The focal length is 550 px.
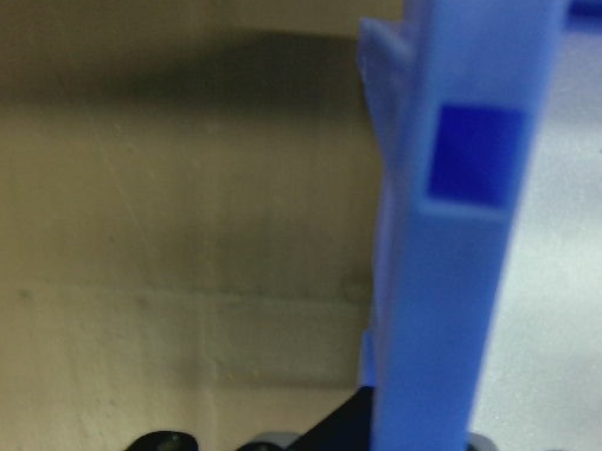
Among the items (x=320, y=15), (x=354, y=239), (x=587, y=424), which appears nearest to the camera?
(x=320, y=15)

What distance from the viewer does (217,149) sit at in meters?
0.259

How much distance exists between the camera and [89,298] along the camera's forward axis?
293 millimetres

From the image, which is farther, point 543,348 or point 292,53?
point 543,348

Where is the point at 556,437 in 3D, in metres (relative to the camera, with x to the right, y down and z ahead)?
(0.154, 0.128, 0.320)

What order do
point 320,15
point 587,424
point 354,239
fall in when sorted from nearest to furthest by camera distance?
point 320,15
point 354,239
point 587,424

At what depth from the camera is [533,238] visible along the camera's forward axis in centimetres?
26.8

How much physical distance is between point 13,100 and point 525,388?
0.988ft

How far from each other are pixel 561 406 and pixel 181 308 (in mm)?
224

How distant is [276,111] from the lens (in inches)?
9.90

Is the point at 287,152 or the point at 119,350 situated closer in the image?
the point at 287,152

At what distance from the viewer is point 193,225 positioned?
0.903 feet

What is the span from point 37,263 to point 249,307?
4.27 inches

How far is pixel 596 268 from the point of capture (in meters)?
0.274

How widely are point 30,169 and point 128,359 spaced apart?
0.374ft

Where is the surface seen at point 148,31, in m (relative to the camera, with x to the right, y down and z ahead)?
(-0.065, -0.083, 0.239)

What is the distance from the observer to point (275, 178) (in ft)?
0.868

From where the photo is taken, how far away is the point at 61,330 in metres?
0.302

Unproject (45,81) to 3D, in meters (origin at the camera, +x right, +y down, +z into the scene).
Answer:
(-0.111, -0.063, 0.248)

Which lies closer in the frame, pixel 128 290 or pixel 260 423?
pixel 128 290

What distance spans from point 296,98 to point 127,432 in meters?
0.223

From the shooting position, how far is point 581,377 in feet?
0.989

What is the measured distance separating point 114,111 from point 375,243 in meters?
0.138
